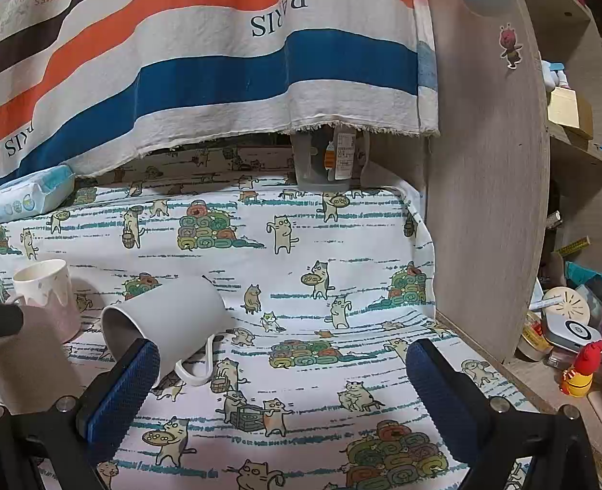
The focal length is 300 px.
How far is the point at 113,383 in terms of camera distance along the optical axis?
0.224 ft

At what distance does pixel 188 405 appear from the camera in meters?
0.21

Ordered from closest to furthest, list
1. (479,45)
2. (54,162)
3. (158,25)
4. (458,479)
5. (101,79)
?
(458,479) < (479,45) < (158,25) < (101,79) < (54,162)

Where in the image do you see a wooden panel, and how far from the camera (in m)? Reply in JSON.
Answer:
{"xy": [487, 170], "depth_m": 0.273}

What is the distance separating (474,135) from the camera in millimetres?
284

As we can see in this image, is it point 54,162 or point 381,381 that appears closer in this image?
point 381,381

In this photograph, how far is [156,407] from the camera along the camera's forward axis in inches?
7.98

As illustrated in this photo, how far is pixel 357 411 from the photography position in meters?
0.21

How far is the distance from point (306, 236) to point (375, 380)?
0.672 ft

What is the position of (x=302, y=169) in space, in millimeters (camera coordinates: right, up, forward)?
(2, 99, 381)

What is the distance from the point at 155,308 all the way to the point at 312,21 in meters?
0.34

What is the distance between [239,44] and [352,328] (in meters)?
0.41

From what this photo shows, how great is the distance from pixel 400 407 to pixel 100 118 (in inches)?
20.29

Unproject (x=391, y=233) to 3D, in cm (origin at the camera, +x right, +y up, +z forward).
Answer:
(13.0, 1.7, 41.2)

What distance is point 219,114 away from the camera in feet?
1.10

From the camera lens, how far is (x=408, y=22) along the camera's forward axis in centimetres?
28.8

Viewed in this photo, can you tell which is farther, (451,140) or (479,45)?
(451,140)

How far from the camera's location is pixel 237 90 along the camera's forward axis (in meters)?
0.34
